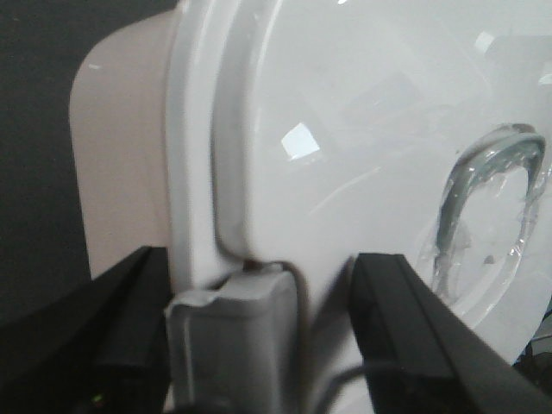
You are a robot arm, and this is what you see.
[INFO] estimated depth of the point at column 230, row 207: 9 centimetres.
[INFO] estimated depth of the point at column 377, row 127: 11 centimetres.
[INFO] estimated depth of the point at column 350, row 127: 10 centimetres.
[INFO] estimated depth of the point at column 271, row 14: 8 centimetres.
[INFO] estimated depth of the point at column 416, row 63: 11 centimetres.
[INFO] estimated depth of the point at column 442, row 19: 11 centimetres.
